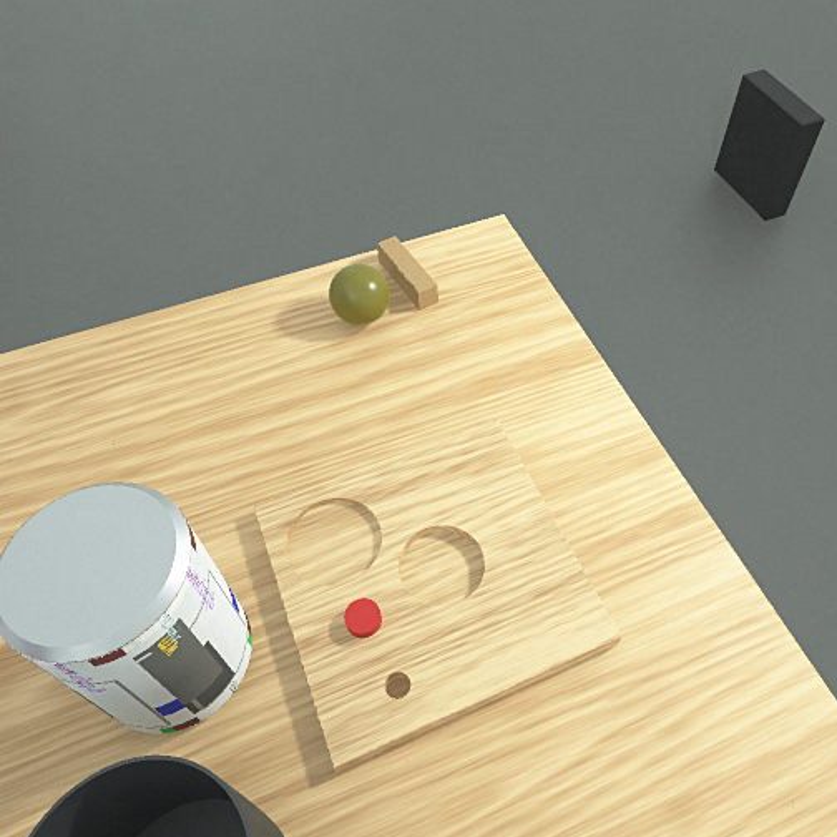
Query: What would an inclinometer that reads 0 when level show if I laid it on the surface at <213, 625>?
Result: ~90 degrees.
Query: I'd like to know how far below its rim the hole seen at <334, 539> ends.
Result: ~4 mm.
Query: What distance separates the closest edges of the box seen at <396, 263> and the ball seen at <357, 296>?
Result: ~14 mm.
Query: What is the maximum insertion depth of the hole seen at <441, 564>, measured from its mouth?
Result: ~8 mm.
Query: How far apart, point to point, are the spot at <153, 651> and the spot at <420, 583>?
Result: ~144 mm.
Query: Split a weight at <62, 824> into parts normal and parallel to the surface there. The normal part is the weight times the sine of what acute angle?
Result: ~0 degrees.
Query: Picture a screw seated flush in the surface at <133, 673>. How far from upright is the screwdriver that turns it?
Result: ~90 degrees.
